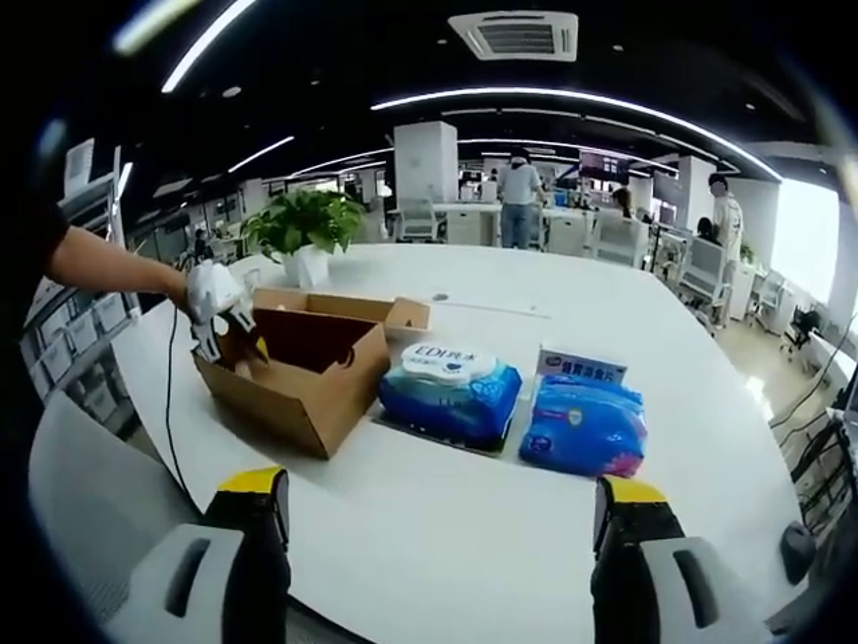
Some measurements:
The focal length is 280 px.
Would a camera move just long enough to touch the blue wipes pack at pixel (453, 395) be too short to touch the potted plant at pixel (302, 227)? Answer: yes
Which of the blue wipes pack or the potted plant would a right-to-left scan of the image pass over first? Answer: the blue wipes pack
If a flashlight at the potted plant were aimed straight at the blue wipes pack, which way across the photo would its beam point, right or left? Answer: right
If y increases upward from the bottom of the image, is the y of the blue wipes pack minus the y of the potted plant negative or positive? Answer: negative
